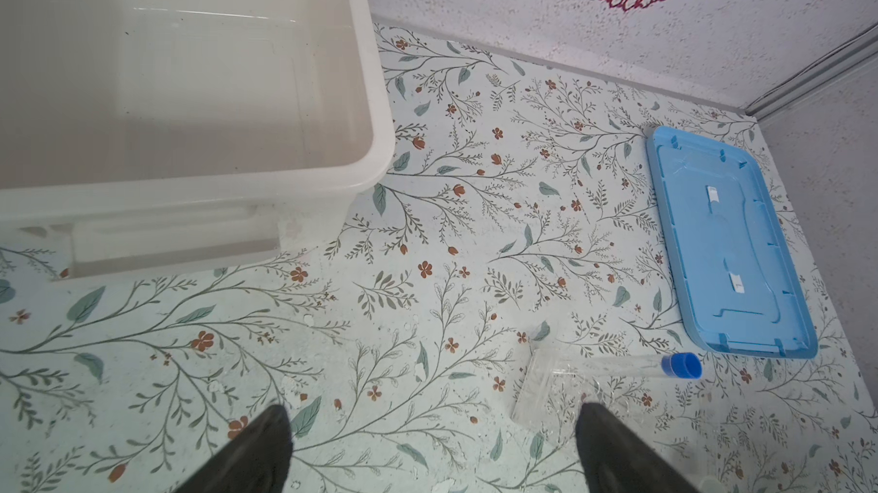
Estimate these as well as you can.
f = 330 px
> In the picture, is moving to the blue cap at [681, 365] from the centre a move away from or towards the right edge?
Towards
> If the gripper slid straight sideways into the blue cap at [681, 365], which side of the blue cap at [681, 365], as the camera sees it, would take the hit, right or left?
Left
